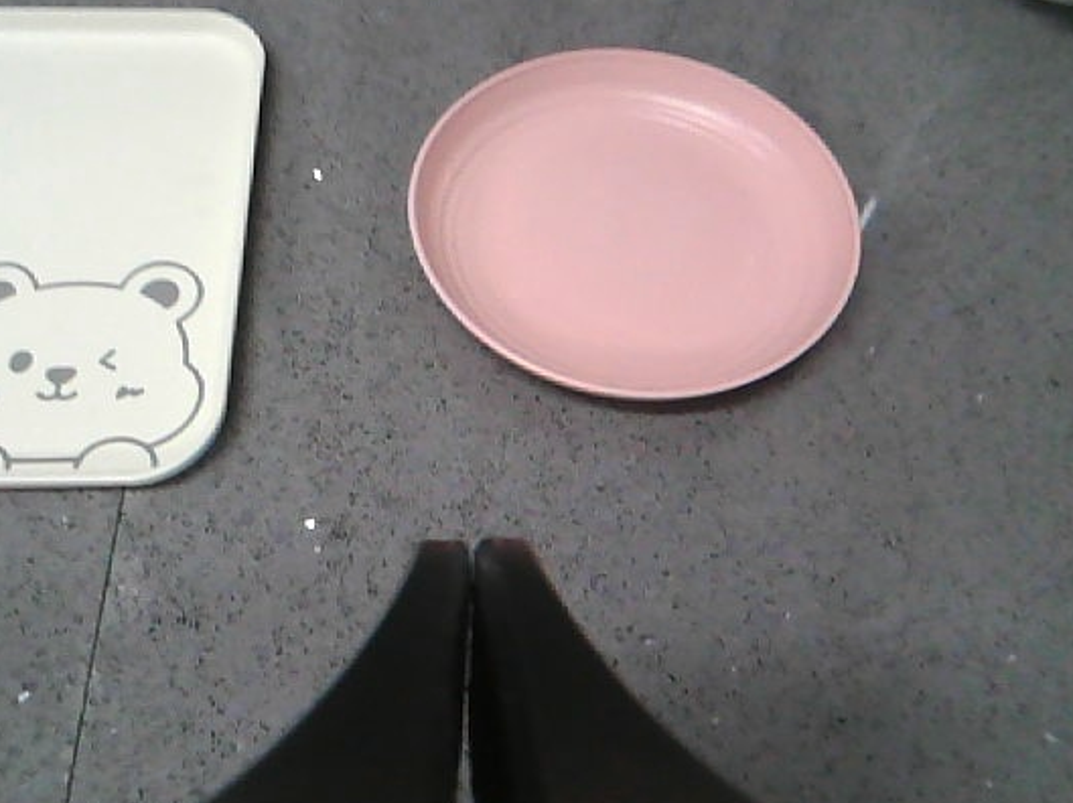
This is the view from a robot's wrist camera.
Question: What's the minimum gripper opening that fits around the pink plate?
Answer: 19.6 centimeters

